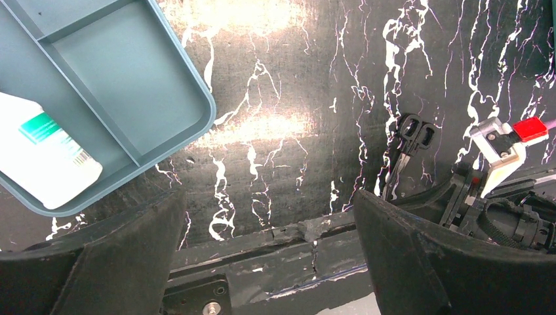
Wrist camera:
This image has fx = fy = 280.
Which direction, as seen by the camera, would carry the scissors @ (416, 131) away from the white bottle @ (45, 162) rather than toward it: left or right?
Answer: right
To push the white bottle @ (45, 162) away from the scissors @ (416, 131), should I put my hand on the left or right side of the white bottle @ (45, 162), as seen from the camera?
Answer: right
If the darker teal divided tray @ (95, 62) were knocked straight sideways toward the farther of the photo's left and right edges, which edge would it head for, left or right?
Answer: right
